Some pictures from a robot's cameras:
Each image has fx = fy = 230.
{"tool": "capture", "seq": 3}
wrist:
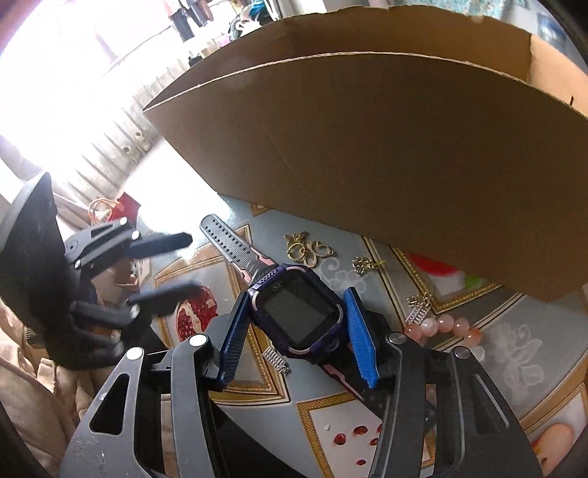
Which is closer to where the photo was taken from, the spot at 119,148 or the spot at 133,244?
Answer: spot at 133,244
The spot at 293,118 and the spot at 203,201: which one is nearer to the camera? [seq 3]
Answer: spot at 293,118
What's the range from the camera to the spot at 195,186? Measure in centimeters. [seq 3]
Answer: 23.4
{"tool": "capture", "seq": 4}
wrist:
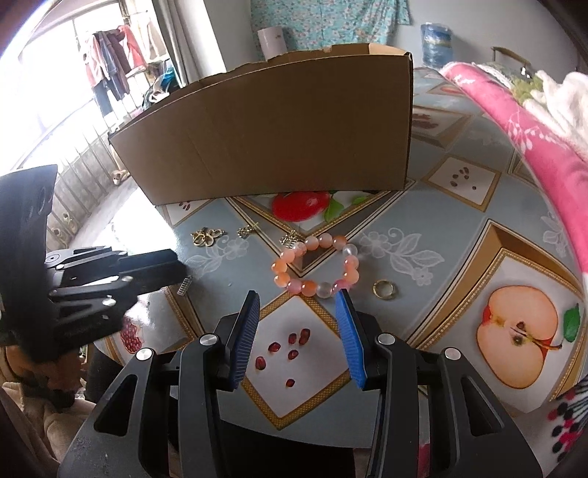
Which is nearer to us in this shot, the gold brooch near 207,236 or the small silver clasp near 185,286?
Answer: small silver clasp
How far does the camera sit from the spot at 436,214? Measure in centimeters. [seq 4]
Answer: 15.1
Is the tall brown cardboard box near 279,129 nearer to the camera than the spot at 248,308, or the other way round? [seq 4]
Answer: spot at 248,308
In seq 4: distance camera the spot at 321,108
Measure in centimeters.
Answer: 13.0
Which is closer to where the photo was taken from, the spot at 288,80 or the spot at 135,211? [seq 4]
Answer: spot at 288,80
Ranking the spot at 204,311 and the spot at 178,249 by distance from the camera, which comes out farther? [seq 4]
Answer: spot at 178,249
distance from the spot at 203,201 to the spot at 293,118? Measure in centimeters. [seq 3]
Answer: 16.5
